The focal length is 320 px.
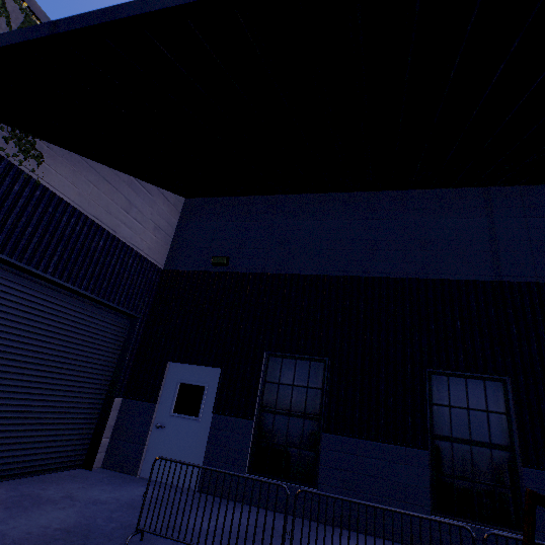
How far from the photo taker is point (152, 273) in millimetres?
9141

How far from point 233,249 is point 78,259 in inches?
147

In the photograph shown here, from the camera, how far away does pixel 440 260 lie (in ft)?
24.3

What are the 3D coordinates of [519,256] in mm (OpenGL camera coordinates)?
(5441, 358, -6959)

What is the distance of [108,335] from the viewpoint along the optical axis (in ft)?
26.3

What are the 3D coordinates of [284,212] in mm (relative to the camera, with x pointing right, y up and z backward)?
(344, 1737, -9187)

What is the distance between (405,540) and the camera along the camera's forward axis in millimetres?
5699

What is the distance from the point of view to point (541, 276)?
6.69 metres

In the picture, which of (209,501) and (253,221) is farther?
(253,221)

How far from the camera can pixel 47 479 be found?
251 inches

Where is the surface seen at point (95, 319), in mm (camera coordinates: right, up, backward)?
(-4059, -1067, -7641)

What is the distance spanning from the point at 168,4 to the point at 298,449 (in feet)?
24.4

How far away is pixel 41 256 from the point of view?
618cm

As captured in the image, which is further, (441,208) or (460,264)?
(441,208)

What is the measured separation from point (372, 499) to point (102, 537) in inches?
175

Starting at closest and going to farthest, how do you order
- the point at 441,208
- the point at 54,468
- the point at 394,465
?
1. the point at 394,465
2. the point at 54,468
3. the point at 441,208

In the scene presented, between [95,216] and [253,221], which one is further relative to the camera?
[253,221]

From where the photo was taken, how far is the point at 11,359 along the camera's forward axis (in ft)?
19.6

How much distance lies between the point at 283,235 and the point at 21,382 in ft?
20.9

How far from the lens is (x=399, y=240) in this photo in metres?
7.88

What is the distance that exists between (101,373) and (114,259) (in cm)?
270

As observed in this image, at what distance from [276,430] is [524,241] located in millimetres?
6902

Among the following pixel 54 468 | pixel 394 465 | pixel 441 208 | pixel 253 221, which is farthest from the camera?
pixel 253 221
